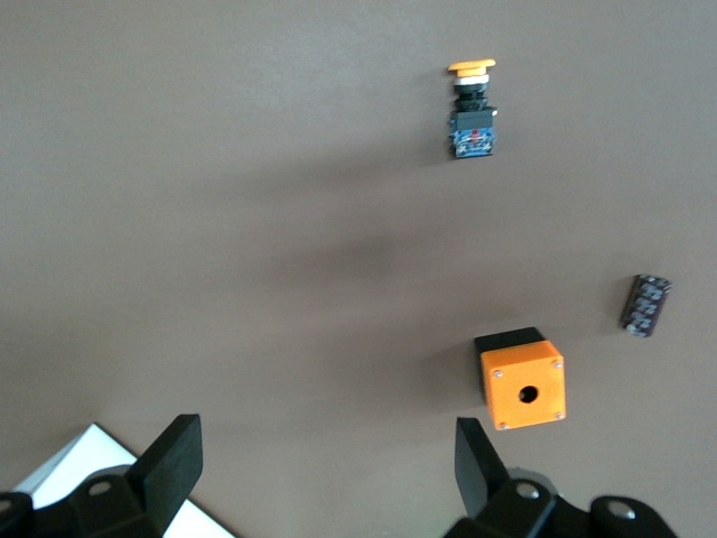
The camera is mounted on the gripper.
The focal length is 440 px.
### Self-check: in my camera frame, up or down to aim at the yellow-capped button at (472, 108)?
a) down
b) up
b)

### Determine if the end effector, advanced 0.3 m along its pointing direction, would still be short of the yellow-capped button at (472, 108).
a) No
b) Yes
a)

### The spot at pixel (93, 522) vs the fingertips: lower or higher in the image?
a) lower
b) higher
a)

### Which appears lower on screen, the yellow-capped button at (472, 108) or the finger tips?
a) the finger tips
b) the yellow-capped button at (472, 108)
a)

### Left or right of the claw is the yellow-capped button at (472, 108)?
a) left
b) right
b)

